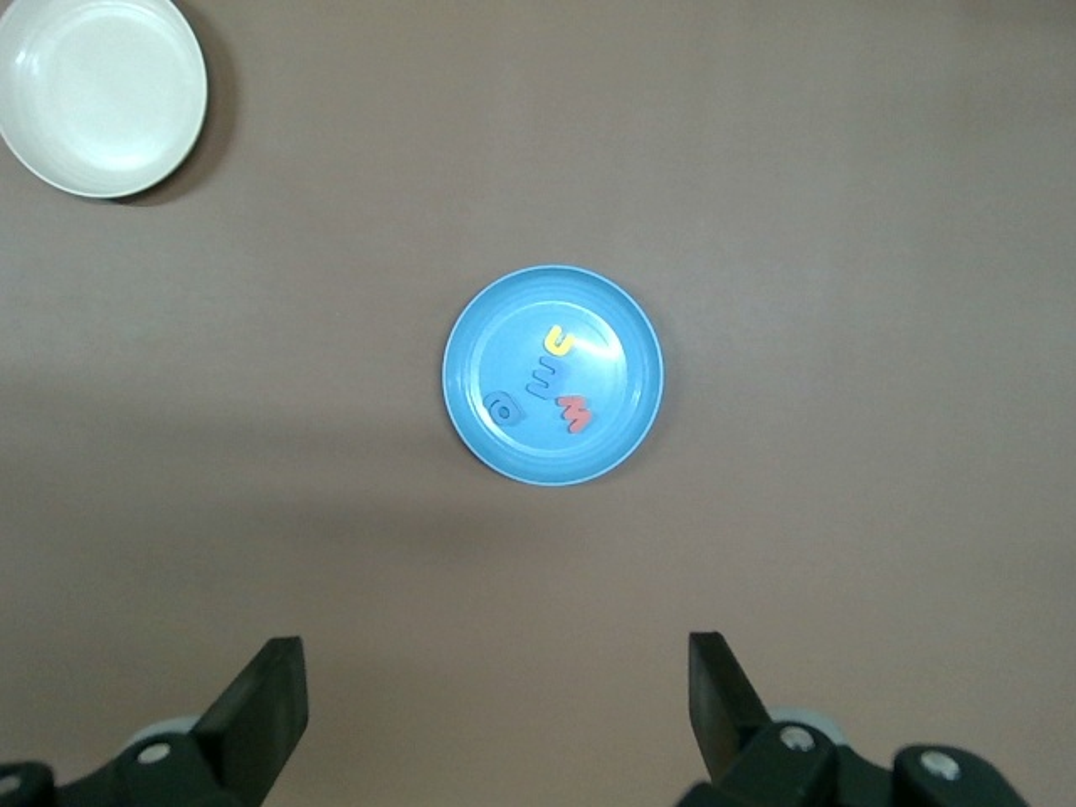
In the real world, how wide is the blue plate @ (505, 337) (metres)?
0.20 m
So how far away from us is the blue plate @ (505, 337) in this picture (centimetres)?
60 cm
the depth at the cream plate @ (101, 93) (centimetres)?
59 cm
